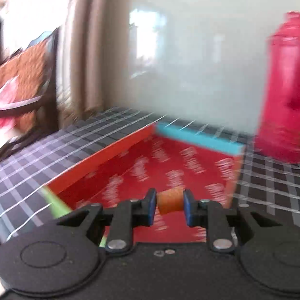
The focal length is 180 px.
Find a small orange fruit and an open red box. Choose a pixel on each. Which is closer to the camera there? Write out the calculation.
Small orange fruit: at (171, 200), depth ≈ 12.3 cm
Open red box: at (179, 165), depth ≈ 30.9 cm
Comparison: 12.3 < 30.9
Closer to the camera: small orange fruit
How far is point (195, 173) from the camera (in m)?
0.289
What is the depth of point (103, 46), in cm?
57.6
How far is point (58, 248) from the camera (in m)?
0.049
